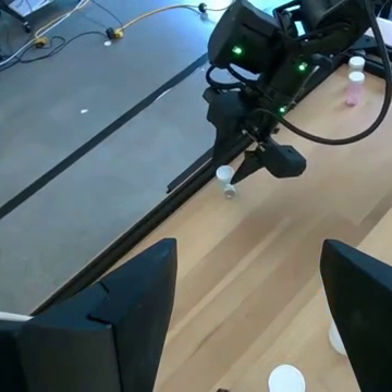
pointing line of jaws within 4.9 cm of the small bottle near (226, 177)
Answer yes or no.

No

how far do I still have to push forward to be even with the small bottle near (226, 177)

Still 43.5 cm.

